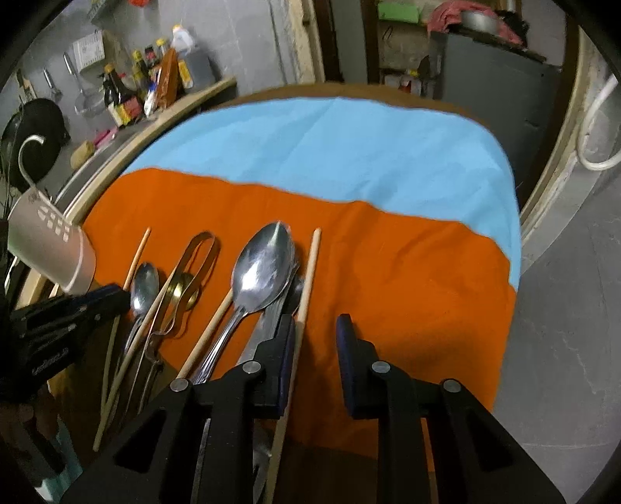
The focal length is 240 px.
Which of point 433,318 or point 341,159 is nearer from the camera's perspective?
point 433,318

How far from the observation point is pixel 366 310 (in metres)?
0.130

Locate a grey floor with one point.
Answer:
[575,310]

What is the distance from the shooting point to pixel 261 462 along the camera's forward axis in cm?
8.6

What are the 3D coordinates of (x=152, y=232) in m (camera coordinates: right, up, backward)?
(-0.150, 0.028, -0.187)

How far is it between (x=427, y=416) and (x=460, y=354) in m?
0.061

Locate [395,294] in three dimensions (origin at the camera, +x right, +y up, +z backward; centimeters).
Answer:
(4.8, -1.9, -13.1)

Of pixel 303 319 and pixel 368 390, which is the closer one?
pixel 368 390

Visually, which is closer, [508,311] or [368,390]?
[368,390]

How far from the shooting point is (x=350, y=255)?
0.147 m

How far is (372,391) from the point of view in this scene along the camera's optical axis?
6.7cm

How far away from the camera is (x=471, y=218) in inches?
5.65

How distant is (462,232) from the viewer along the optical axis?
139mm

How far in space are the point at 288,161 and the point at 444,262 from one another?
152 millimetres

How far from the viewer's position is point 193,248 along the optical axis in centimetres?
16.5

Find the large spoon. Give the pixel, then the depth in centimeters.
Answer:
[262, 267], 13.2 centimeters

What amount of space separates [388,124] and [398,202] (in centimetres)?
10.2

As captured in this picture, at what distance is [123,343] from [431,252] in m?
0.230

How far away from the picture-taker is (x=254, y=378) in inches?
2.80
